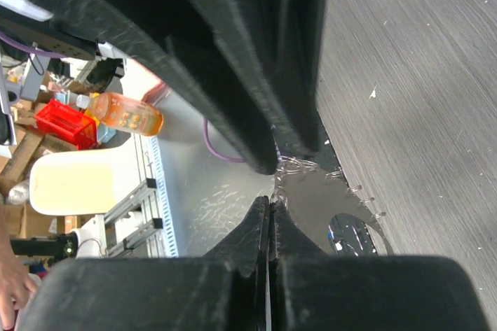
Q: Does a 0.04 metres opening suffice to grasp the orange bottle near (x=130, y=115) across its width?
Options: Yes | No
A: No
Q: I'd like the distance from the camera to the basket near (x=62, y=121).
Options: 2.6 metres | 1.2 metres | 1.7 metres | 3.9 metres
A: 2.6 metres
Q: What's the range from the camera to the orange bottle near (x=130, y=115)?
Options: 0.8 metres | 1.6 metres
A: 0.8 metres
